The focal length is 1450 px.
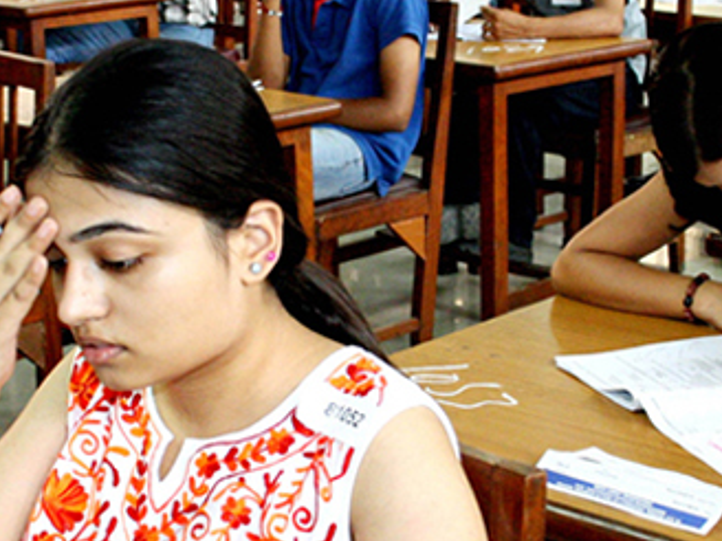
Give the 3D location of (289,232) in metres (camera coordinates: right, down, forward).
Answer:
(-0.05, -0.03, 1.07)

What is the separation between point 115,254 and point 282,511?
0.67ft

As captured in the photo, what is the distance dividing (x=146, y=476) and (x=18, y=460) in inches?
5.0

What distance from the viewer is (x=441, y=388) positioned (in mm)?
1448

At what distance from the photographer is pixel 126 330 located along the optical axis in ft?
3.18

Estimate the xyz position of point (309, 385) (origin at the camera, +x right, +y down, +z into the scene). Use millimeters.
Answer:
(-36, 81, 1011)

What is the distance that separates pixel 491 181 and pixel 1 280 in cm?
226

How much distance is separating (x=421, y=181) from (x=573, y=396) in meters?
1.71

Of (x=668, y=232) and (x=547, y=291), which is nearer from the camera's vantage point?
(x=668, y=232)

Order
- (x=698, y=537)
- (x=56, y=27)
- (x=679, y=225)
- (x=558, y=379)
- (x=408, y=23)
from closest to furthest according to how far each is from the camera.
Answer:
1. (x=698, y=537)
2. (x=558, y=379)
3. (x=679, y=225)
4. (x=408, y=23)
5. (x=56, y=27)

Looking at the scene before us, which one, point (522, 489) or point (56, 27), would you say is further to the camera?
point (56, 27)

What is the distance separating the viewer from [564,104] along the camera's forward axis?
3620 millimetres

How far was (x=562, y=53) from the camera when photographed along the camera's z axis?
320 centimetres

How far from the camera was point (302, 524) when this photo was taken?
956mm

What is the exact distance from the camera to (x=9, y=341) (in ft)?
3.32

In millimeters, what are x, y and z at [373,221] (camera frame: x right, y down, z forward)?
(25, -102, 2972)

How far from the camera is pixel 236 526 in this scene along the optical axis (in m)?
0.98

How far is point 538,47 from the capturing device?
3.34m

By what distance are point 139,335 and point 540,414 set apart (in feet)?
1.73

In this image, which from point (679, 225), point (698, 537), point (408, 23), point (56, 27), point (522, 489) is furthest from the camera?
point (56, 27)

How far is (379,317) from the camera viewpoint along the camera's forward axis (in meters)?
3.49

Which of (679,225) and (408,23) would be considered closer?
(679,225)

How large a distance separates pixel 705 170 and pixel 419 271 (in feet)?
5.34
